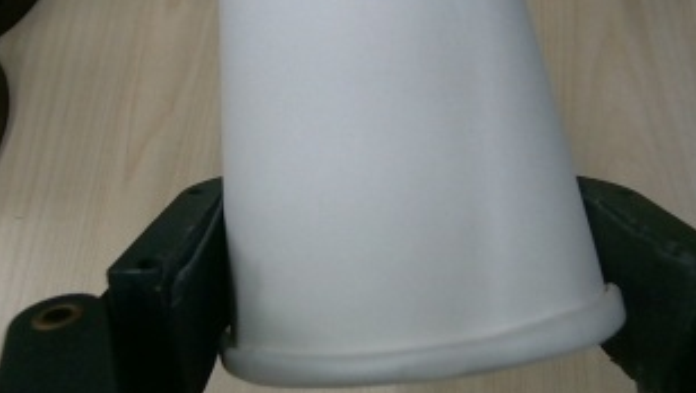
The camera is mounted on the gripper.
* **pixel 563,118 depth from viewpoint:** 172 millimeters.
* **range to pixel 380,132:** 71 millimeters.
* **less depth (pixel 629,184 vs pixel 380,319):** Pixel 380,319.
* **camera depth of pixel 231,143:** 82 millimeters.
